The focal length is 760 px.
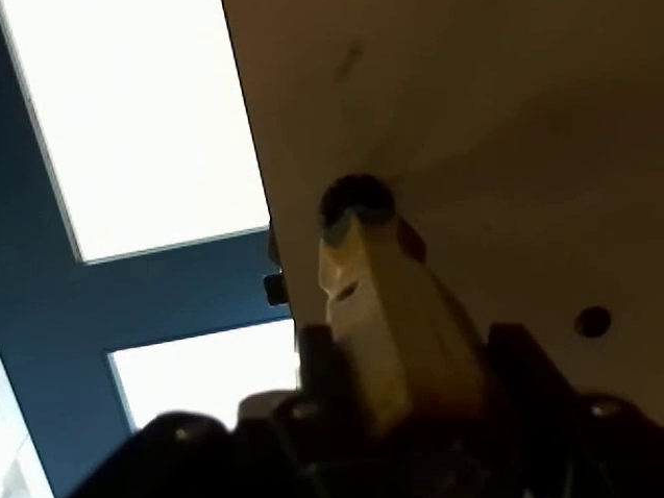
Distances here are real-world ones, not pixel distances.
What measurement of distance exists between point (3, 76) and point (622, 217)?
377.7cm

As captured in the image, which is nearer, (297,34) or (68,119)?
(297,34)

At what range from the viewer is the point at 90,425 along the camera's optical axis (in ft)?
13.544

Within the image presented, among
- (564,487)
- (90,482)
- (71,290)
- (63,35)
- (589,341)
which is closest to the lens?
(90,482)

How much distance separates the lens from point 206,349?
4.125 m

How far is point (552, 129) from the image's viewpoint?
305 millimetres

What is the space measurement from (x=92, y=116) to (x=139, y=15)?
0.530 metres

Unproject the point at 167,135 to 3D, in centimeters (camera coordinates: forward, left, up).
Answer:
(376.0, 81.6, 55.9)

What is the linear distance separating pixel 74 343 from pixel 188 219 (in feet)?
3.045

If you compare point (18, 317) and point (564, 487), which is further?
point (18, 317)

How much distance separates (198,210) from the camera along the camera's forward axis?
12.708 feet

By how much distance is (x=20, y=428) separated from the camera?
164.75 inches

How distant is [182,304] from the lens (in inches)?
157.07

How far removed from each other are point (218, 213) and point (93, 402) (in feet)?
4.213

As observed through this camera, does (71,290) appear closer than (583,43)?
No

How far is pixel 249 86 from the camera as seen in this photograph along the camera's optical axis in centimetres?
29.2

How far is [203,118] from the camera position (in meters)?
3.758

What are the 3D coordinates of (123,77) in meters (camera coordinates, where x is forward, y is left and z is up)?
(3.669, 1.008, 0.827)

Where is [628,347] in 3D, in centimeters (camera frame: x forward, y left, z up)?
(33.5, -12.5, -4.2)

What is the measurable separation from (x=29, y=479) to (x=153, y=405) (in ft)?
2.819

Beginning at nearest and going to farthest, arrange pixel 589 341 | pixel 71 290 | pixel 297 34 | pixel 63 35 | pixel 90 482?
pixel 90 482 → pixel 297 34 → pixel 589 341 → pixel 63 35 → pixel 71 290

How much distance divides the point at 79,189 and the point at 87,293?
555 millimetres

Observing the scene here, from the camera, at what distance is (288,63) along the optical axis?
0.290 metres
